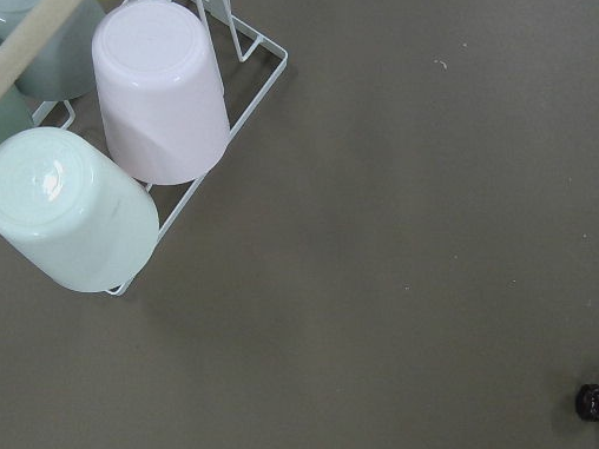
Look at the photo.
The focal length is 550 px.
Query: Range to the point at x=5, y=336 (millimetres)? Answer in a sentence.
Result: The scene depth at the point at x=5, y=336 is 379 millimetres.
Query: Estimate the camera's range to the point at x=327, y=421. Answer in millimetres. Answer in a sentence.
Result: The camera is separated from the point at x=327, y=421 by 390 millimetres.
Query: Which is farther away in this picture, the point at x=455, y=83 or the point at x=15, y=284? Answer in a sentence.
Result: In this photo, of the point at x=455, y=83 and the point at x=15, y=284, the more distant one is the point at x=455, y=83.
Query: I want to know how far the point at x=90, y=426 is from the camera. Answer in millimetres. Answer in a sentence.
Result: Looking through the camera, the point at x=90, y=426 is about 373 millimetres away.
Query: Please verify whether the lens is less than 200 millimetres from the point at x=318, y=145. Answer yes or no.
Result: no
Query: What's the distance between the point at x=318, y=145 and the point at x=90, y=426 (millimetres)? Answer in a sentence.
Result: The Euclidean distance from the point at x=318, y=145 to the point at x=90, y=426 measures 264 millimetres.
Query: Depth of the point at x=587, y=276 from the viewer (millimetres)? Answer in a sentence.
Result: The camera sees the point at x=587, y=276 at a depth of 430 millimetres.
